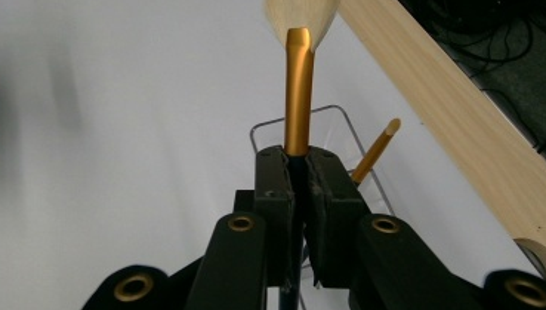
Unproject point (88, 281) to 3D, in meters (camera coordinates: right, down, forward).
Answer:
(-0.149, 0.101, 0.253)

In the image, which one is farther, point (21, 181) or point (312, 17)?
point (21, 181)

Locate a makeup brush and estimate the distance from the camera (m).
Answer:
(298, 88), 0.091 m

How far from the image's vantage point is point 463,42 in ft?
4.844

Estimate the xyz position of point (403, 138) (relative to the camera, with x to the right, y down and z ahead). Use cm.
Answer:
(12.6, -1.6, 31.6)

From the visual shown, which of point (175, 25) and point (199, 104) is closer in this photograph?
point (199, 104)

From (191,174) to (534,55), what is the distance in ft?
5.751

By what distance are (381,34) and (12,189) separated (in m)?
0.431

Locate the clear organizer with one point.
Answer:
(333,129)

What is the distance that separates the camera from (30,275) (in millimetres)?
255

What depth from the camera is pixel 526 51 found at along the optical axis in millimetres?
1460

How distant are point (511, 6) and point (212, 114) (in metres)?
1.677

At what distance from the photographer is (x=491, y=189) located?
322 millimetres

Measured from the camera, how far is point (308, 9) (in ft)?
0.284

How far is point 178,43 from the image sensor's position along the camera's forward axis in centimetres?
36.3

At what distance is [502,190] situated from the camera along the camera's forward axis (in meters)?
0.322

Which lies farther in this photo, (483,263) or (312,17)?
(483,263)

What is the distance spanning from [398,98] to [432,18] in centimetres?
132.3

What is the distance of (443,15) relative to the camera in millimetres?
1381
